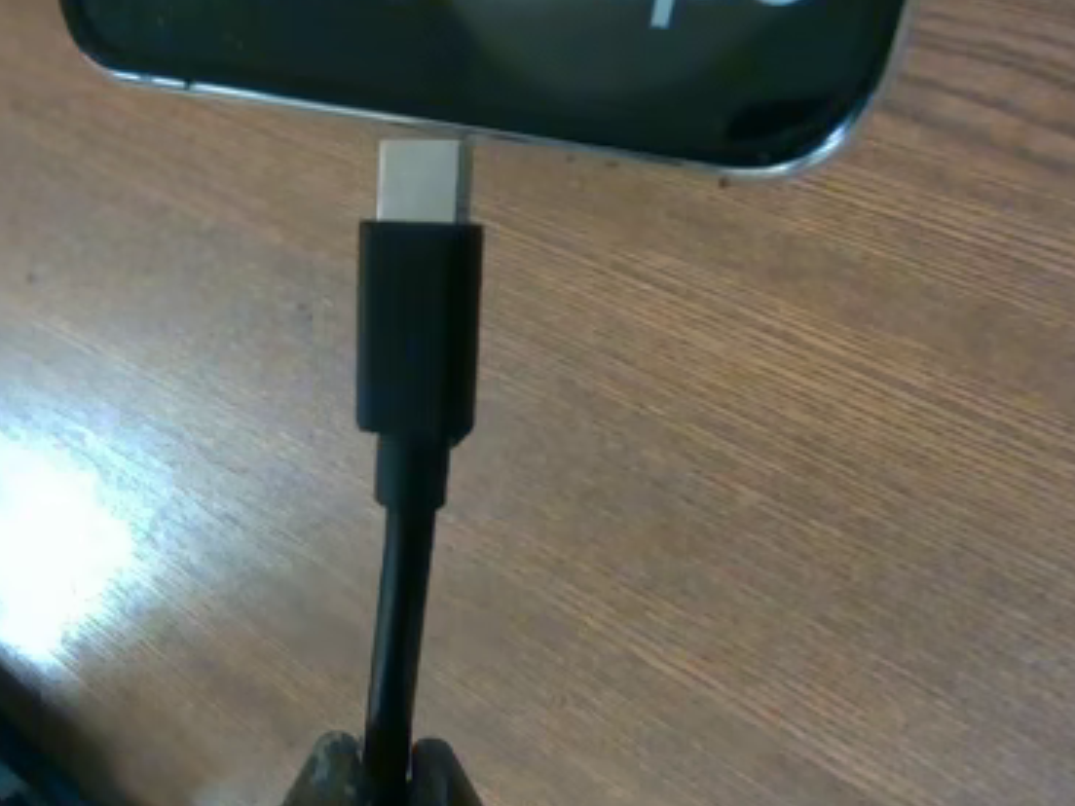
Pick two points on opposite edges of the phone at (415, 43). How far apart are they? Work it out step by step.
Physical size ≈ 6.8 cm
Opposite edges: (77, 43), (895, 43)
Apparent size = 895 - 77 = 818 px
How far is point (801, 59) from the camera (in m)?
0.065
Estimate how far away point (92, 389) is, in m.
0.394
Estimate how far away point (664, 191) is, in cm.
30.1
